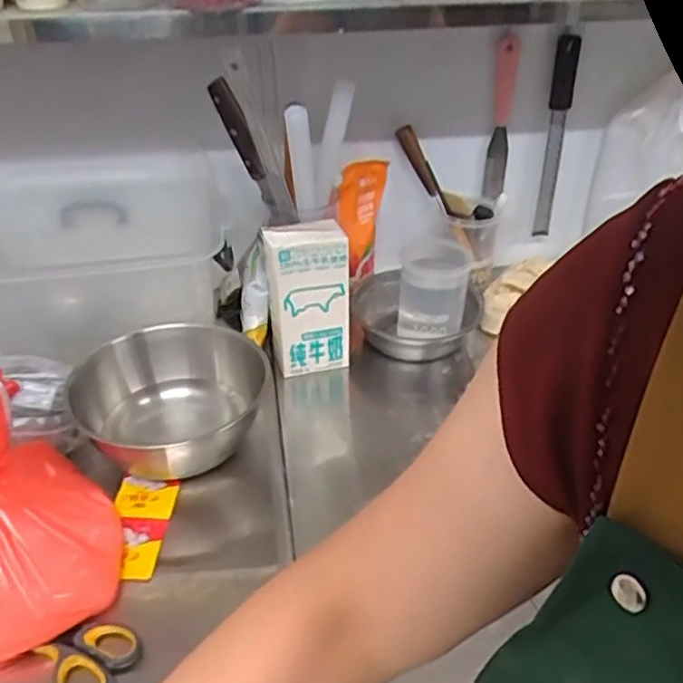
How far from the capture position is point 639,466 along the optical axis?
0.228 metres

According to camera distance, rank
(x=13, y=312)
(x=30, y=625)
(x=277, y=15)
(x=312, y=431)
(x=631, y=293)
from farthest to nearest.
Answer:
1. (x=312, y=431)
2. (x=13, y=312)
3. (x=277, y=15)
4. (x=30, y=625)
5. (x=631, y=293)

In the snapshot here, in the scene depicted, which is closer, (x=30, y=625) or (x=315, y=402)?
(x=30, y=625)

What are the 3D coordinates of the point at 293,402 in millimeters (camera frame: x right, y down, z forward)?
(-65, 82, 932)

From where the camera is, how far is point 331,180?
90.7cm

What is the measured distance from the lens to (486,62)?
3.144 ft

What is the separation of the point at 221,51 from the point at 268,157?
0.140 m

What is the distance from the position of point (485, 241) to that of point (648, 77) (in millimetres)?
312

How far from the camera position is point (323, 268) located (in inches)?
33.43

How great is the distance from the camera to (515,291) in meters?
1.052

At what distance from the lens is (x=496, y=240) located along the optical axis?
110.5cm

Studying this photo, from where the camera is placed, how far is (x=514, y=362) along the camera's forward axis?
0.898ft

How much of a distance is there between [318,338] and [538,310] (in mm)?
645

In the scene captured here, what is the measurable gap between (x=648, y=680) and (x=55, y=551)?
1.779 feet

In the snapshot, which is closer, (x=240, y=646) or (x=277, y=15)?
(x=240, y=646)

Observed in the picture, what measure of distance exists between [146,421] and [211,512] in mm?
130

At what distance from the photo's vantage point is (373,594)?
1.120ft

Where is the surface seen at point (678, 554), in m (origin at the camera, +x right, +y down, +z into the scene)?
(0.107, 0.068, 0.221)

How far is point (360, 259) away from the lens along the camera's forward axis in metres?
1.059

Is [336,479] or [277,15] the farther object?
[336,479]

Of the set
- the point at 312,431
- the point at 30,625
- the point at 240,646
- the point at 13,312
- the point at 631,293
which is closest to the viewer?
the point at 631,293

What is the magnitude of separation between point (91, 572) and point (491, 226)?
28.02 inches

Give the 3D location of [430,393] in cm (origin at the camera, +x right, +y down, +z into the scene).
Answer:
(12.4, 7.3, 96.9)
